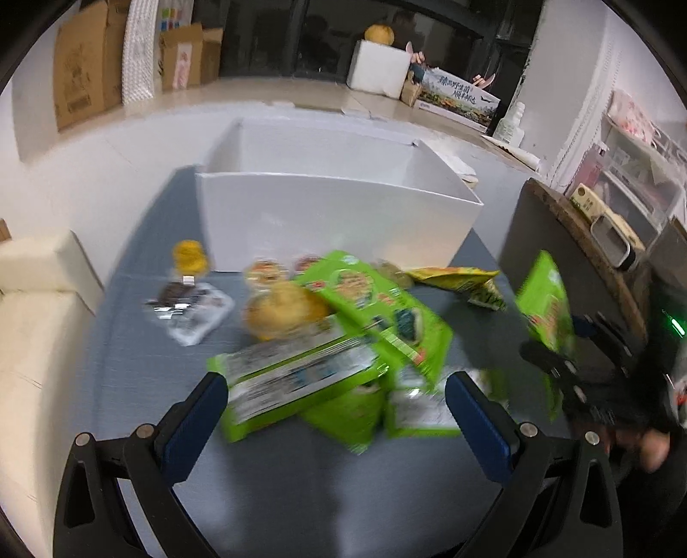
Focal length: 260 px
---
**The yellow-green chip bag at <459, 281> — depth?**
0.285 meters

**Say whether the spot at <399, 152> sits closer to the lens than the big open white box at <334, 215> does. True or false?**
false

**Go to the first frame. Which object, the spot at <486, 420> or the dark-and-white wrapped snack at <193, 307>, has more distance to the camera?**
the dark-and-white wrapped snack at <193, 307>

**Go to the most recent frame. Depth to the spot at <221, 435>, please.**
0.170 meters

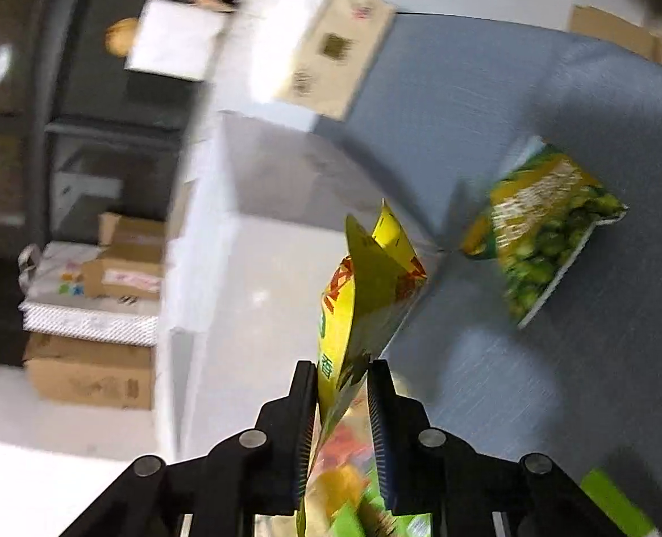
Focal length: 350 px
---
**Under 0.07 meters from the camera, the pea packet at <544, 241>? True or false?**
false

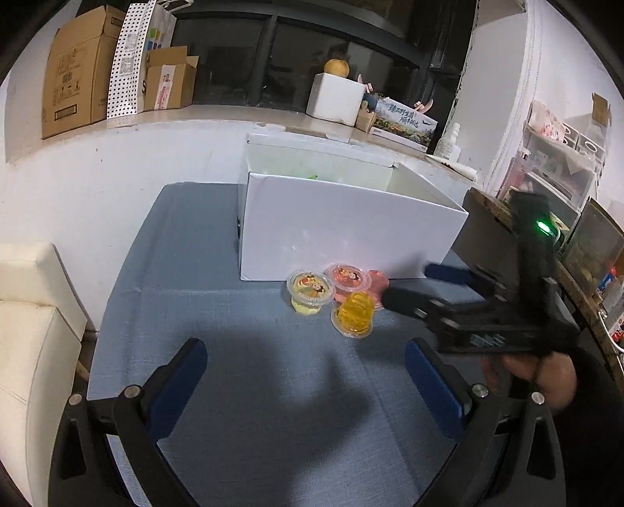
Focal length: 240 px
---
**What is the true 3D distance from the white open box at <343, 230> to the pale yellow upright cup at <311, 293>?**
0.071 meters

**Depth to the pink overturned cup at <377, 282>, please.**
0.258 meters

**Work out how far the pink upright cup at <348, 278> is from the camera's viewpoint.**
0.247 meters

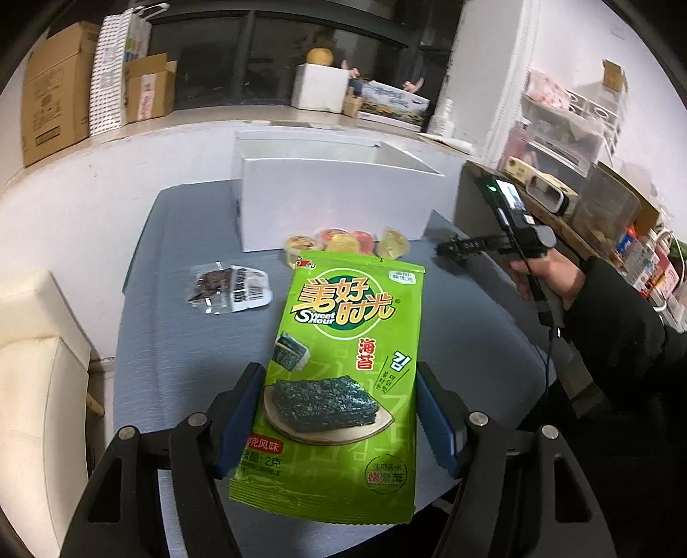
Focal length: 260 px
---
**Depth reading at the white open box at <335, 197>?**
0.304 meters

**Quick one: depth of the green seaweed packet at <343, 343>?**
0.110 meters

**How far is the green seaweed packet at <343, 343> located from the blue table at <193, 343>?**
0.162 meters

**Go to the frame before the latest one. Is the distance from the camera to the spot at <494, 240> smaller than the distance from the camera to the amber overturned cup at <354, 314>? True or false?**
false

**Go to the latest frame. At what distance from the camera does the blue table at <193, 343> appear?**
0.205 meters

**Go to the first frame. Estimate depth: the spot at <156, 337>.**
0.205 meters

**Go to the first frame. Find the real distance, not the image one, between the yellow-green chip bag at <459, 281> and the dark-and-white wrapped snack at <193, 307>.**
0.285 meters

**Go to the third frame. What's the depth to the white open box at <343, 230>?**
0.236 meters

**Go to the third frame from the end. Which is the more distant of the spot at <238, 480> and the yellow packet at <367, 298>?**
the yellow packet at <367, 298>

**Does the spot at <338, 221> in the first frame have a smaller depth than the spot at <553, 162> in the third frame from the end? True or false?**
false

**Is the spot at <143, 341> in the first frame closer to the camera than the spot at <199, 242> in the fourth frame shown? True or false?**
true

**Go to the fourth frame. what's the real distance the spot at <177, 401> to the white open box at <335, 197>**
0.272 meters

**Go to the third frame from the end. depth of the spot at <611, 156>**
0.104 meters

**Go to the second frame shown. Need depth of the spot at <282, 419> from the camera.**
0.086 meters

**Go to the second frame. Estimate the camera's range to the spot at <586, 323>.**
0.110 meters

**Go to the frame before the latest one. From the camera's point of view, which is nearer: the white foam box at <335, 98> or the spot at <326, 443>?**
the spot at <326, 443>

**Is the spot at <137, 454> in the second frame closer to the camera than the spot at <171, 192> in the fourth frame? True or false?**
false

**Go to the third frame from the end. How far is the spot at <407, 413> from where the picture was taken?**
0.088 meters

